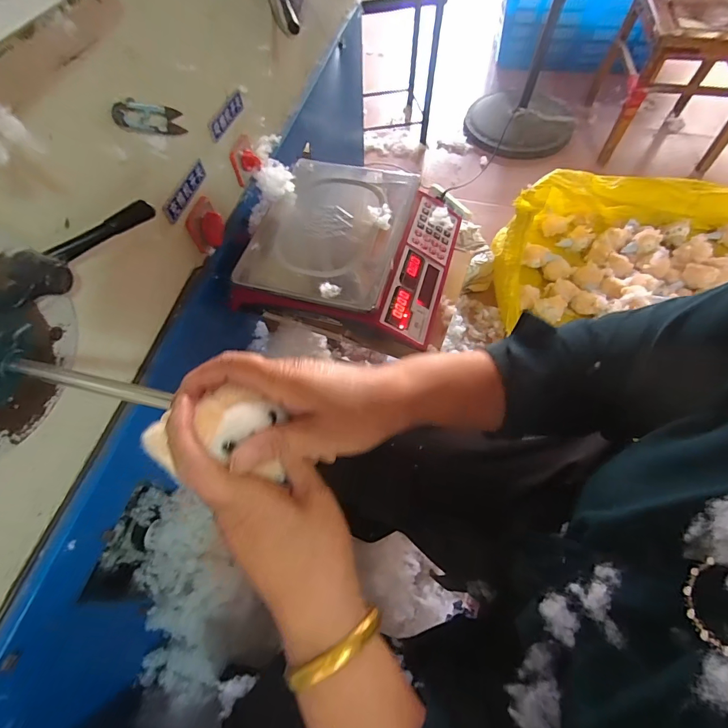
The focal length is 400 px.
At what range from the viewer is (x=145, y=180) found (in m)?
0.46

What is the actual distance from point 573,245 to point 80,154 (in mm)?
1321

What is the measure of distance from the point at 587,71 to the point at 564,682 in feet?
7.88

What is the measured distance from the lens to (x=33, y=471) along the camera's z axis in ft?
1.28

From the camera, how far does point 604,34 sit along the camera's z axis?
1.70 metres

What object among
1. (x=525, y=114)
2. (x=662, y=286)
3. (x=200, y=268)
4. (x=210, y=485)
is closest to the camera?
(x=210, y=485)

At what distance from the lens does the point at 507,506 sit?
0.41 m

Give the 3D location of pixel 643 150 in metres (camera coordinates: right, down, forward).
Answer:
(1.214, -0.926, 1.743)

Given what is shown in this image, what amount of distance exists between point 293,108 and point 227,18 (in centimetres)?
20.0

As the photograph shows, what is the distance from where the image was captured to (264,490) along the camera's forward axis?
23.2 centimetres

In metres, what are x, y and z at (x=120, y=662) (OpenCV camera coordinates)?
(-0.357, 0.437, 0.589)

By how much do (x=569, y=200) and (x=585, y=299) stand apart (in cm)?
36.0

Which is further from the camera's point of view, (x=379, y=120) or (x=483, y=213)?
(x=379, y=120)

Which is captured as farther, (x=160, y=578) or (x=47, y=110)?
(x=160, y=578)

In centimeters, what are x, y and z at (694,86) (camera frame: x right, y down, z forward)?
(116.9, -97.9, 142.0)

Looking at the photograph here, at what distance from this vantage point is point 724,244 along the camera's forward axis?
132.9 centimetres

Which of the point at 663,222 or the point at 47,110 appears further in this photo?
the point at 663,222

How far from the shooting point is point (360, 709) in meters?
0.21

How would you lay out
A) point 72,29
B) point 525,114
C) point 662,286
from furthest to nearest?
point 525,114
point 662,286
point 72,29

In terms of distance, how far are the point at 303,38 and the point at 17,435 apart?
0.79m

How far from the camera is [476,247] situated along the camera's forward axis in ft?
4.06

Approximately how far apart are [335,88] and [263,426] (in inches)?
59.47

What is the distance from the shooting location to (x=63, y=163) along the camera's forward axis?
1.198 feet
